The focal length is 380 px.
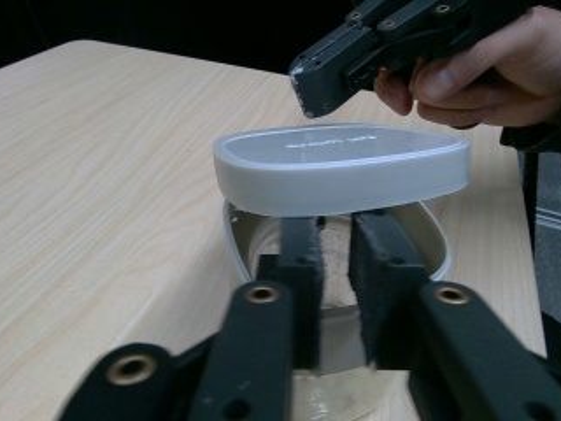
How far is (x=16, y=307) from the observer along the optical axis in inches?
9.02

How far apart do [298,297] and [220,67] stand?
47.2cm

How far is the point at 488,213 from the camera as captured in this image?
0.971 ft

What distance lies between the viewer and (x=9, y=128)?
37.7 centimetres

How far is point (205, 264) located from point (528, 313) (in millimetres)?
207

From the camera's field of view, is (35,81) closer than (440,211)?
No

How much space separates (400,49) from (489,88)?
0.269 feet

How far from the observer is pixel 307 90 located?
16.1 centimetres

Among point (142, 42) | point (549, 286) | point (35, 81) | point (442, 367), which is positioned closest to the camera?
point (442, 367)

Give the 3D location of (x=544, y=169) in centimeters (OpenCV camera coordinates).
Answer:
(101.7, -15.9, 140.7)

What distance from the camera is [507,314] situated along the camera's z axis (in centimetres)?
22.7

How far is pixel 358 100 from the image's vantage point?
17.06 inches

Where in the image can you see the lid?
(340,167)

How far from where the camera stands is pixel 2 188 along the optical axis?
0.31 m

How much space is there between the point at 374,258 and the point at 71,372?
189mm

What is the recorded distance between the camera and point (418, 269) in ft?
0.25

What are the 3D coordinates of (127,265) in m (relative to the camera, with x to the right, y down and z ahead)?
(-0.100, 0.036, 0.253)
